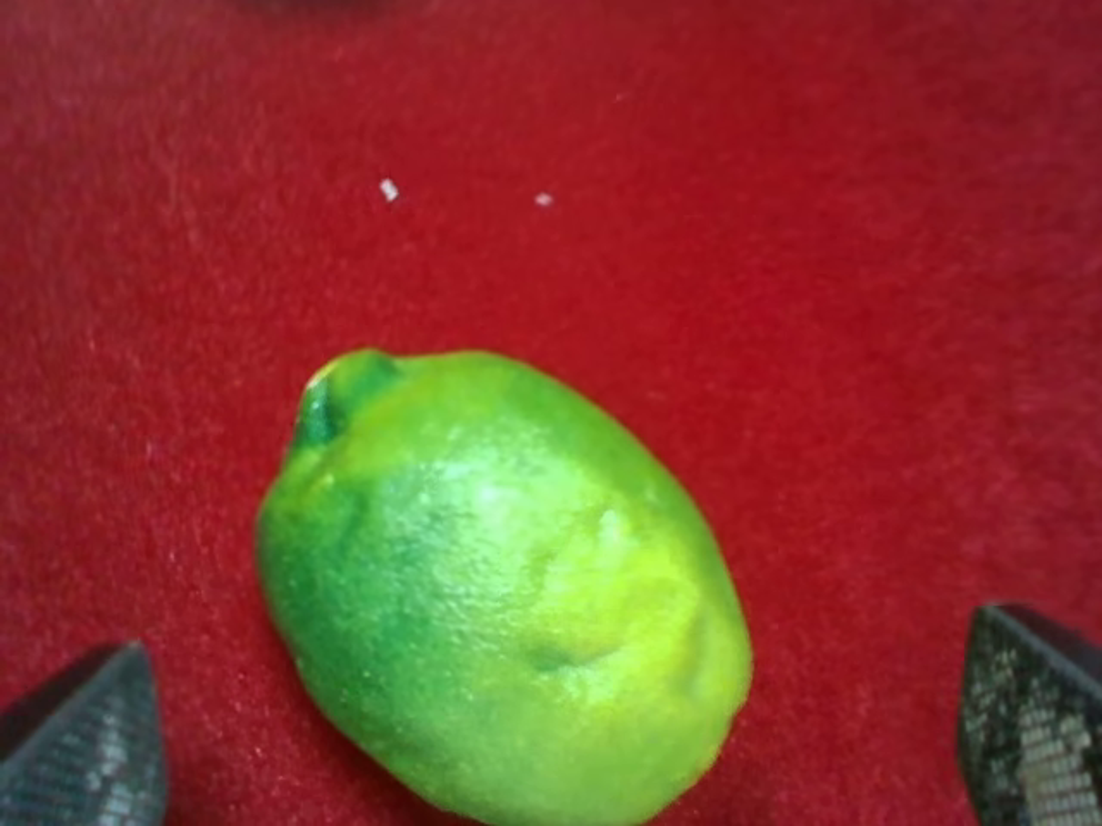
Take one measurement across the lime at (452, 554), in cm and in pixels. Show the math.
Physical span: about 7.7 cm
Edge pixels: (297, 422), (706, 770)
Span in the image = sqrt((706 - 297)^2 + (770 - 422)^2) = 537 px
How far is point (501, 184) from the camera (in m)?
0.189
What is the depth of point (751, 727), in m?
0.203
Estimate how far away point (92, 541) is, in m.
0.178
